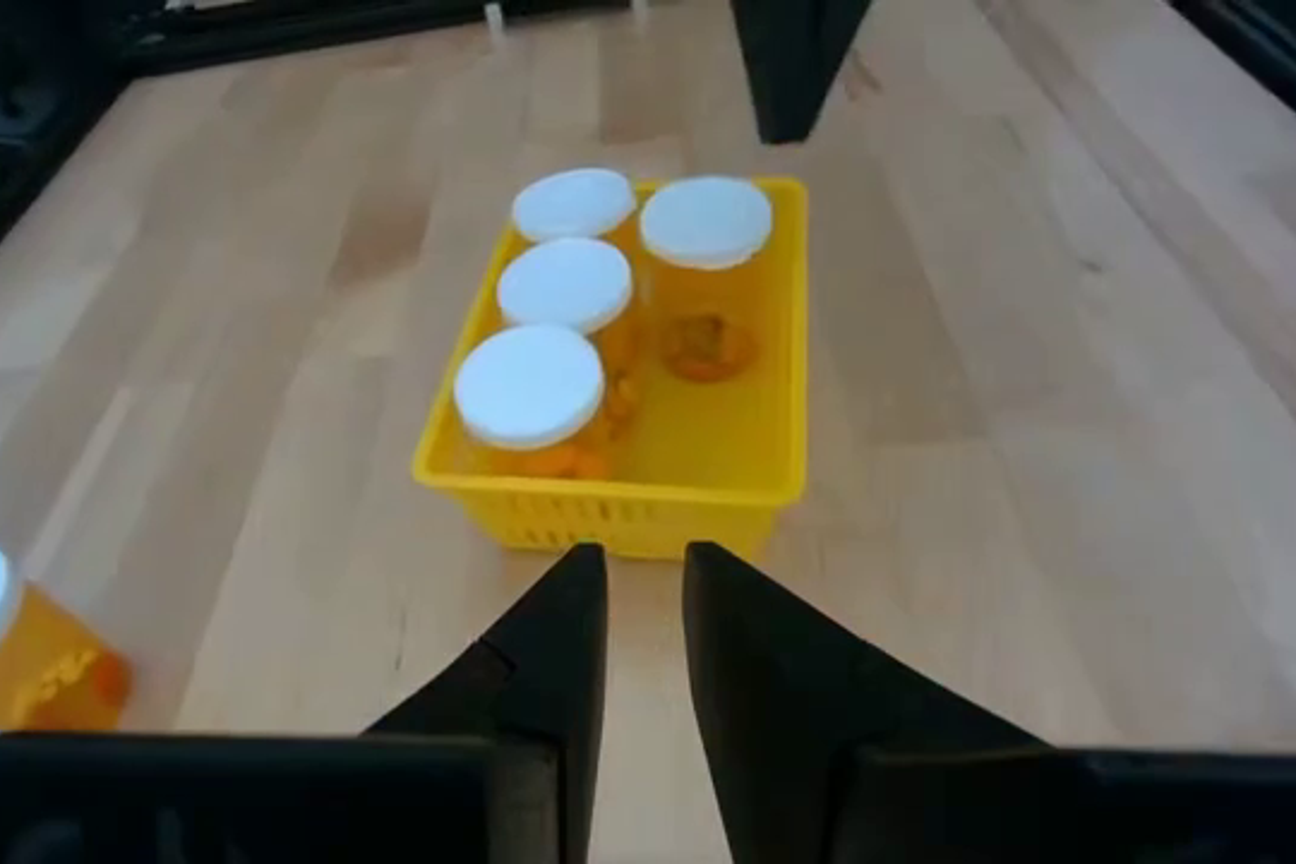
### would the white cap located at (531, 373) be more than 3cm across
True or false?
True

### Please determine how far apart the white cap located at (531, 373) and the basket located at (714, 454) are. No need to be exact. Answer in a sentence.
I'd say 9cm.

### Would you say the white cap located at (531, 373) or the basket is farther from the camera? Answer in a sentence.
The basket sits farther back.

